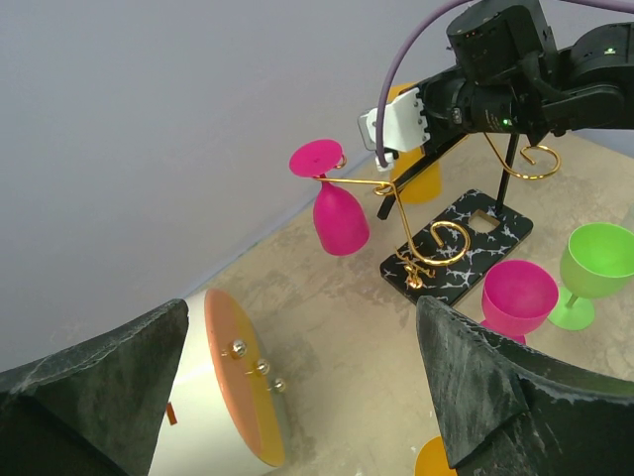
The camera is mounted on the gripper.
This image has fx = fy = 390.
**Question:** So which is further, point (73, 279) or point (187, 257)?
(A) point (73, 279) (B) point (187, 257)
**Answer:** B

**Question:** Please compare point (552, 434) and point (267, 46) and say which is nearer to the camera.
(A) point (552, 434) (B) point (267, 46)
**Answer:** A

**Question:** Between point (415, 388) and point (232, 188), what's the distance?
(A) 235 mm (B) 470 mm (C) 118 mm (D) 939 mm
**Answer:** B

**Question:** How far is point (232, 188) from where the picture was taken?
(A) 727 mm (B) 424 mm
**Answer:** A

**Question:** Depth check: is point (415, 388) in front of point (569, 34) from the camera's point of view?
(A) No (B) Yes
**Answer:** B

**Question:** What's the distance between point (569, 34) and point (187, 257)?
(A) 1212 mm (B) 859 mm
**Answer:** B

